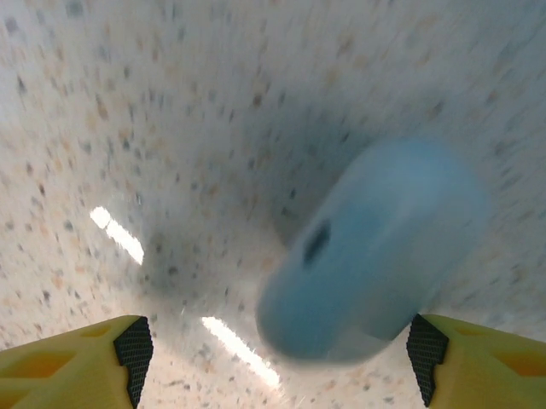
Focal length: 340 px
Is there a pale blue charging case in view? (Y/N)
Y
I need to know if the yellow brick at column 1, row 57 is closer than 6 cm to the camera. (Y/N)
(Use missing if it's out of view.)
missing
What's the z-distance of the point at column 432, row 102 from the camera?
8.9 cm from the camera.
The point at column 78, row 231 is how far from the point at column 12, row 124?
~3.6 cm
